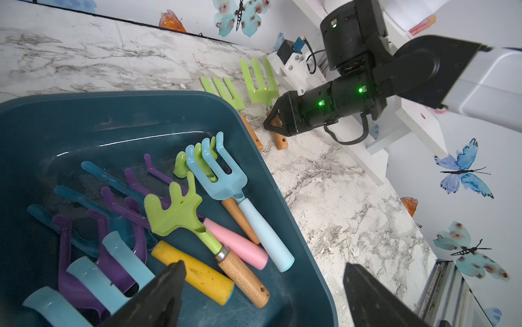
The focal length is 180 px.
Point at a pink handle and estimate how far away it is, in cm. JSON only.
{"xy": [252, 253], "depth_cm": 24.8}
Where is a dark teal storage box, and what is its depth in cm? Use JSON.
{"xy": [53, 125], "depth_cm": 18.8}
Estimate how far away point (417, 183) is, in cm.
57.1
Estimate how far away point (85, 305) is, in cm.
16.2
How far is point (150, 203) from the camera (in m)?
0.197
